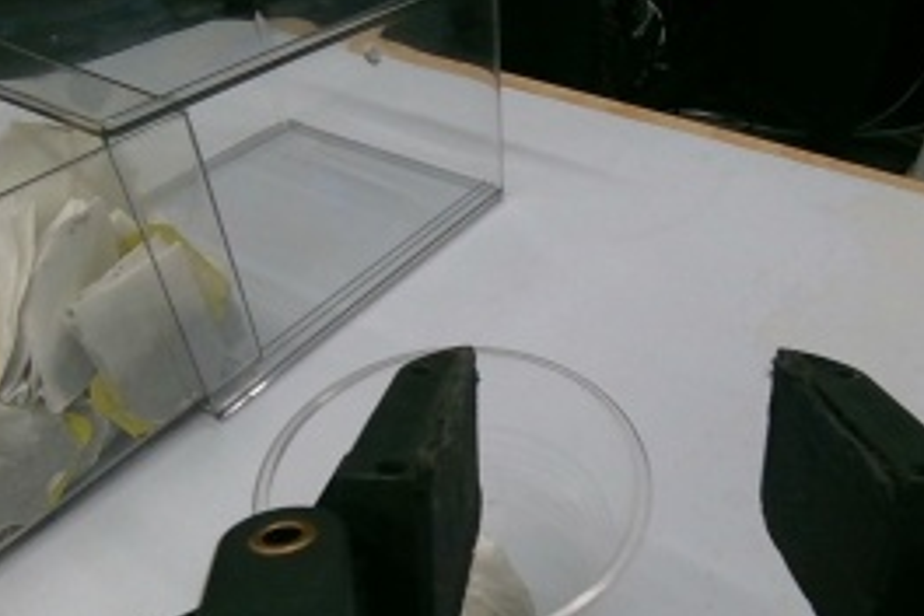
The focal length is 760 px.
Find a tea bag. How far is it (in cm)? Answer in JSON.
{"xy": [82, 253], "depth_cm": 21.0}
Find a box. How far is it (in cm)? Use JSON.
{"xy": [162, 152], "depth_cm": 21.0}
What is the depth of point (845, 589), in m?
0.083
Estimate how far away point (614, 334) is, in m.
0.307
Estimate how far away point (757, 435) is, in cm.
26.9
